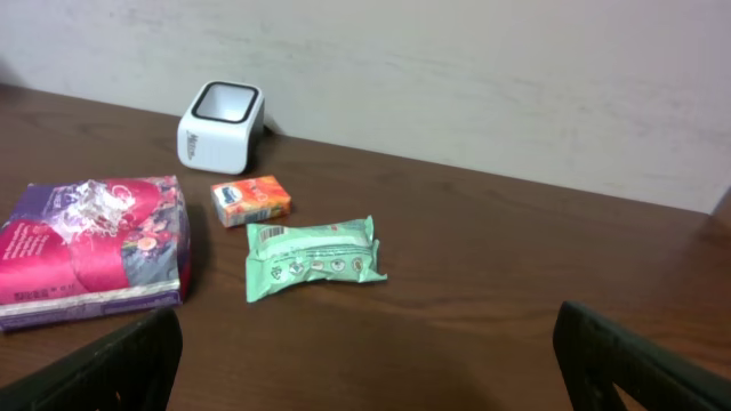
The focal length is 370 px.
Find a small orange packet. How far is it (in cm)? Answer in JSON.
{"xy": [252, 200], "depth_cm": 39.1}
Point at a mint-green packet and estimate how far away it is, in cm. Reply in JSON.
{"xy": [298, 255], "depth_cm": 32.0}
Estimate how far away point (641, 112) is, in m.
0.55
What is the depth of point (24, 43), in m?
0.58
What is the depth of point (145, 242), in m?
0.27
